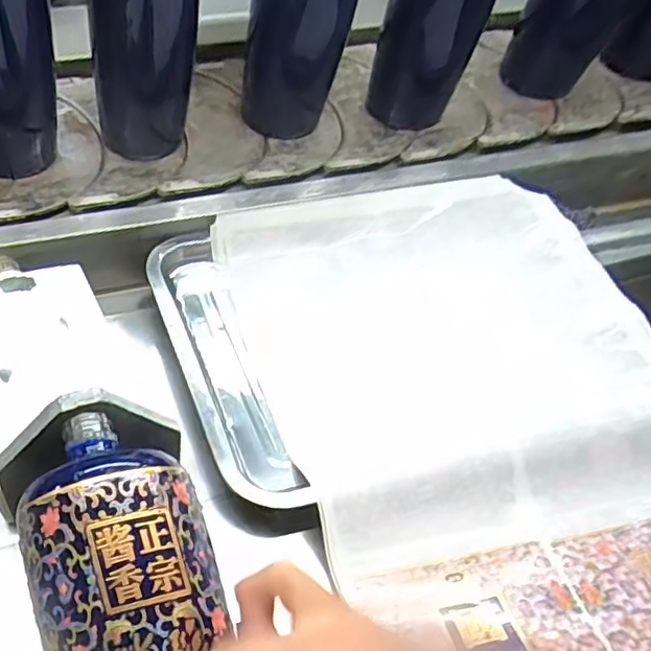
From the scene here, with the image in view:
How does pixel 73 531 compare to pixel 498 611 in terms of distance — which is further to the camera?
pixel 498 611

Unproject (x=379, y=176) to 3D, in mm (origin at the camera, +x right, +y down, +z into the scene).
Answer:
(37, -119, 621)

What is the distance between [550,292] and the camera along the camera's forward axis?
600mm

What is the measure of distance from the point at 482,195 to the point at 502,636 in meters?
0.39

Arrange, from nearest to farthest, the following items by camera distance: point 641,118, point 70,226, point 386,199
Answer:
point 70,226
point 386,199
point 641,118

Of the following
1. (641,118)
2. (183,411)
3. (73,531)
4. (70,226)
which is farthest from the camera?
(641,118)

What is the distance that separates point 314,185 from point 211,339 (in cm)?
18.1

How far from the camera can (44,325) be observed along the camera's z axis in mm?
416

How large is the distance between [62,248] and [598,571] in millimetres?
438

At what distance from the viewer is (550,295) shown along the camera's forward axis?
0.60m

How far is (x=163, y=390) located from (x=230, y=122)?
32.8 centimetres

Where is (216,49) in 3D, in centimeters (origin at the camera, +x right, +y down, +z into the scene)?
(-12.2, -27.3, 73.2)

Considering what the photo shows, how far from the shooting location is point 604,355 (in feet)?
1.80

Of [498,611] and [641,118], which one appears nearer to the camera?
[498,611]

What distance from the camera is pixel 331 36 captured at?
1.989 ft

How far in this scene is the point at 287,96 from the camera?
638 millimetres

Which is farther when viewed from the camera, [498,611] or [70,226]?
[70,226]

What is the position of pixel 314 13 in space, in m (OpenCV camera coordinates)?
(-0.020, -0.236, 0.589)

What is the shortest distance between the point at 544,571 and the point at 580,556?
0.105ft

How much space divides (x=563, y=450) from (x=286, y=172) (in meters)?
0.32

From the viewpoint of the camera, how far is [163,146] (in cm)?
60.5

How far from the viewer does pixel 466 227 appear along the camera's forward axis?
62.9 centimetres

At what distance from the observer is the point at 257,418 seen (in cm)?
45.2
